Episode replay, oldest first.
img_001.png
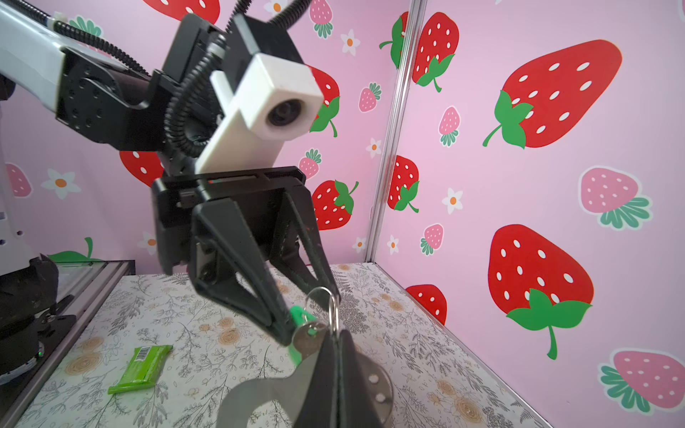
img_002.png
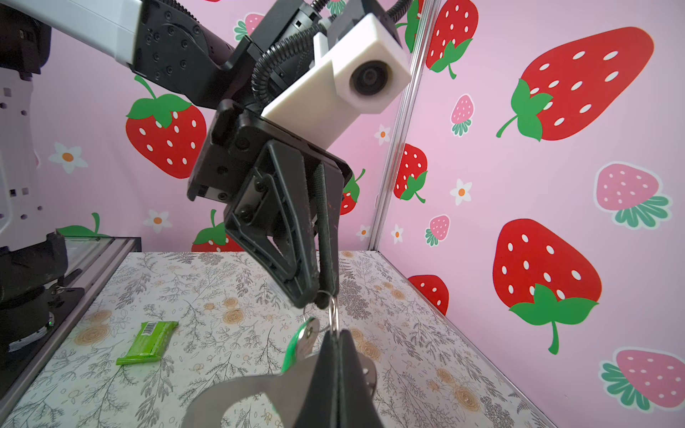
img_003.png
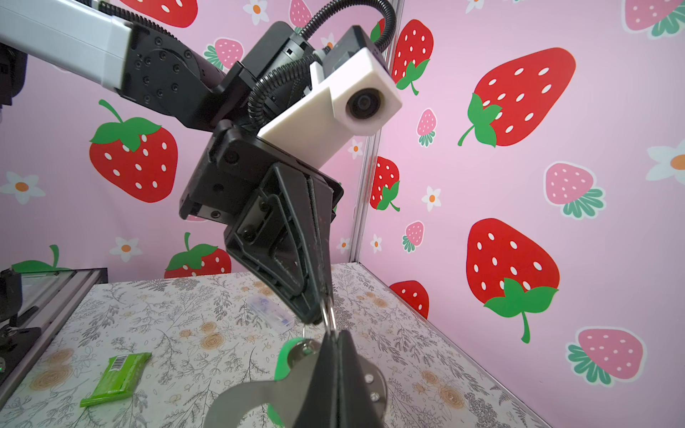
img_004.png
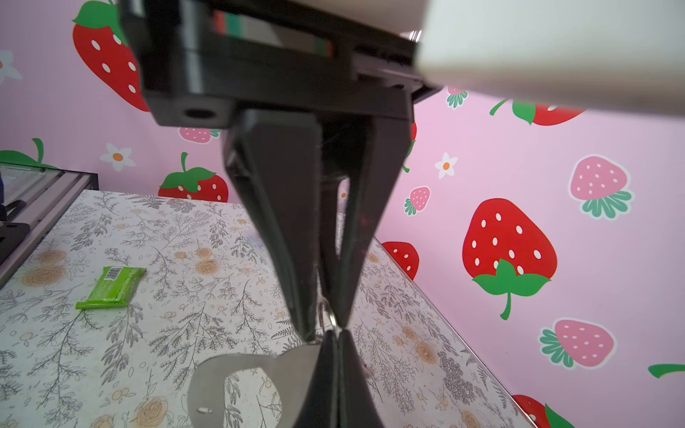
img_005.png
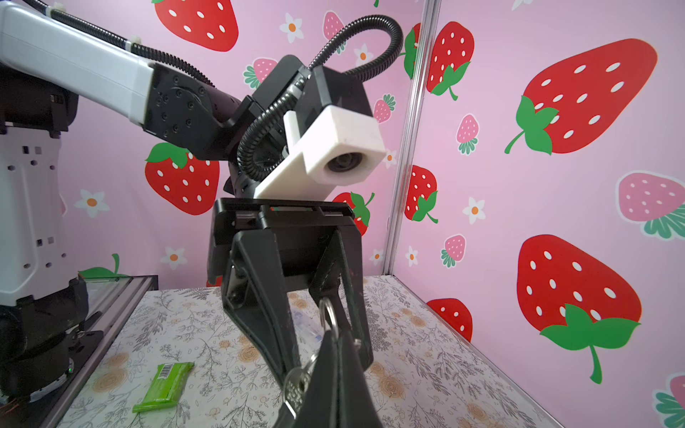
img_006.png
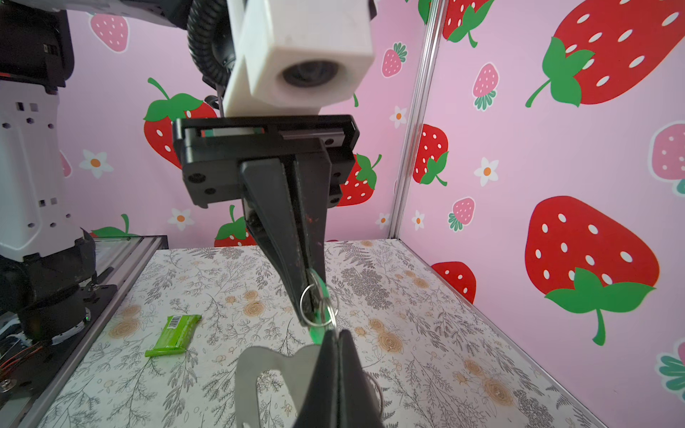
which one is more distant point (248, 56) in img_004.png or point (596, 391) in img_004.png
point (596, 391) in img_004.png
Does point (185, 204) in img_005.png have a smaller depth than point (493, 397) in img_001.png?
no
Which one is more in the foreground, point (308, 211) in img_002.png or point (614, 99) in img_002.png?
point (308, 211) in img_002.png
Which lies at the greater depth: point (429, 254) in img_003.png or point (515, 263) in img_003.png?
point (429, 254) in img_003.png
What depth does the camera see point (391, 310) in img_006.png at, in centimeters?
51.6 centimeters
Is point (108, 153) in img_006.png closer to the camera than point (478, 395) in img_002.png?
no
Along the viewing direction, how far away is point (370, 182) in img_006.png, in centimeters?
82.0 centimeters
